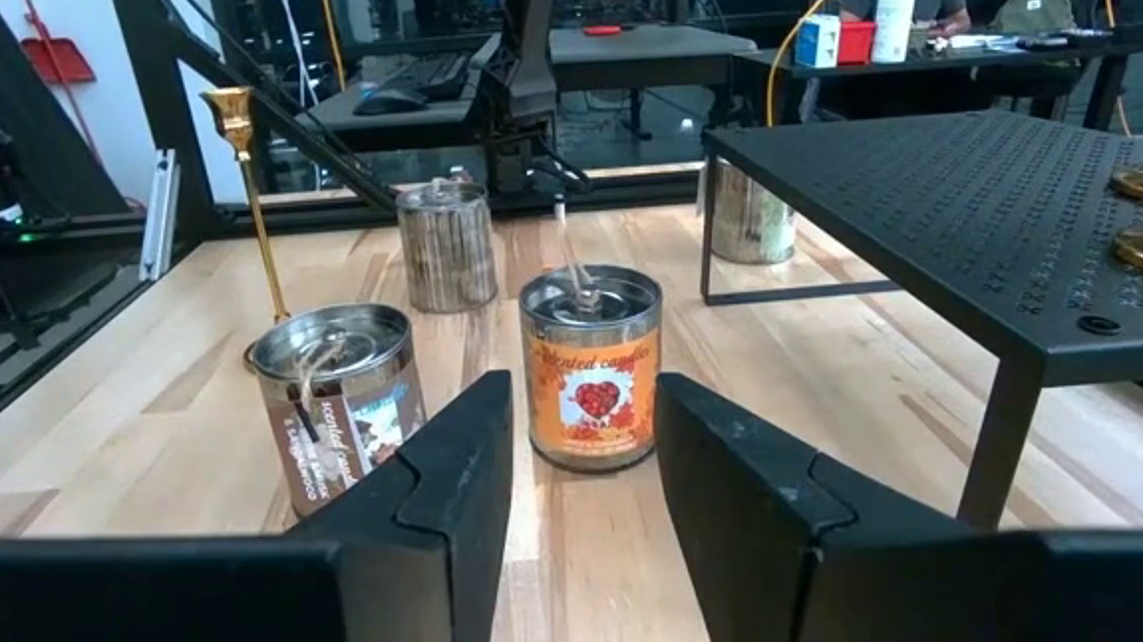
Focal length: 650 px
<question>What does the silver tin at (444, 211) measure across? Tell me briefly.</question>
<answer>Measured across, the silver tin at (444, 211) comes to 7.1 cm.</answer>
<question>How wide do my fingers need to spread to hold the orange can at (593, 326)? Answer in a sentence.</question>
<answer>From the image, the width of the orange can at (593, 326) is estimated at 7.0 cm.</answer>
<question>Which is the closer of the two, the orange can at (593, 326) or the gold candle stick holder at (227, 102)? Answer in a sentence.</question>
<answer>Out of the orange can at (593, 326) and the gold candle stick holder at (227, 102), closest to the camera is the orange can.</answer>
<question>How long is the silver tin at (444, 211) physically? Answer in a sentence.</question>
<answer>The real-world length of the silver tin at (444, 211) comes to approximately 10.6 cm.</answer>
